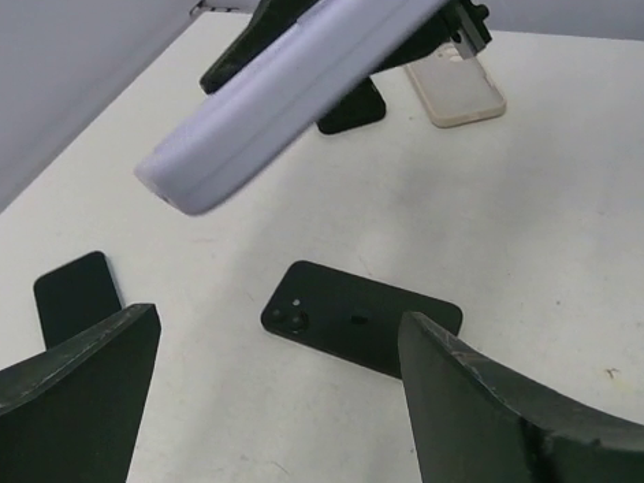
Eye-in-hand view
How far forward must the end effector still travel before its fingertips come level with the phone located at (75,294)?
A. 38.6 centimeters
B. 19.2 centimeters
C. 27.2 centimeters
B. 19.2 centimeters
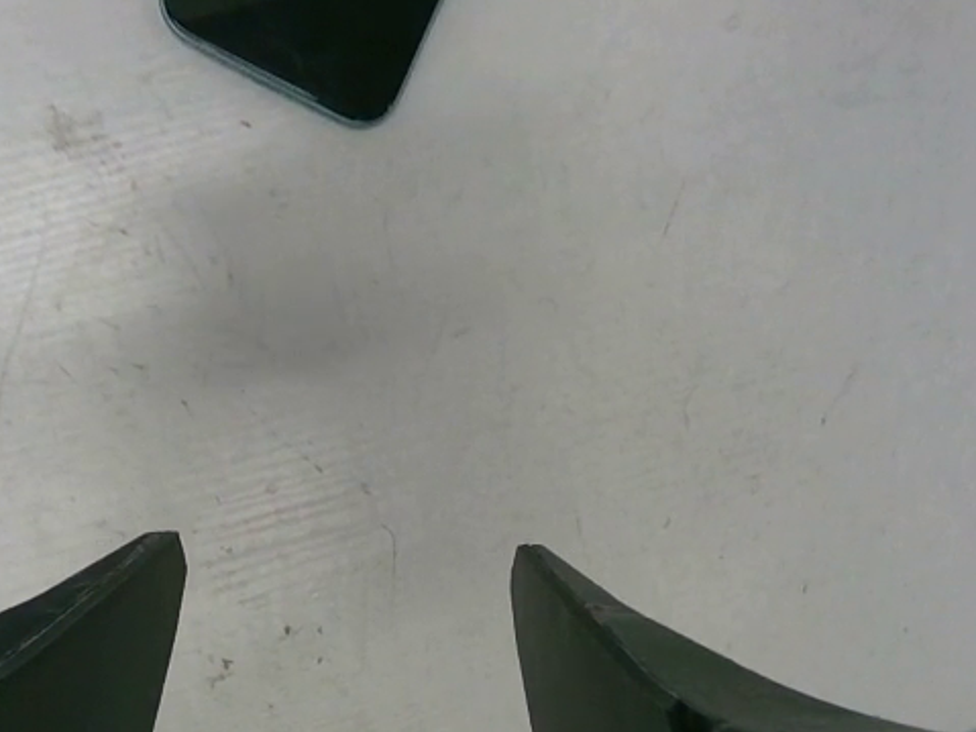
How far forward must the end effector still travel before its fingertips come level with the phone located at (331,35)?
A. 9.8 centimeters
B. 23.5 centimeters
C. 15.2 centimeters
C. 15.2 centimeters
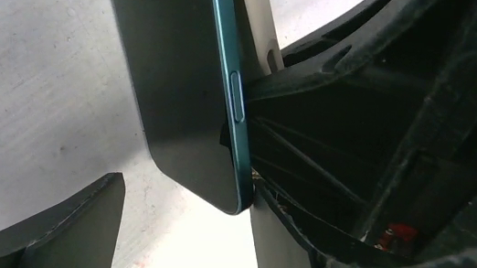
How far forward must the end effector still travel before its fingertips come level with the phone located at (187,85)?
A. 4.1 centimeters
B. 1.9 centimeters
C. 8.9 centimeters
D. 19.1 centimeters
B. 1.9 centimeters
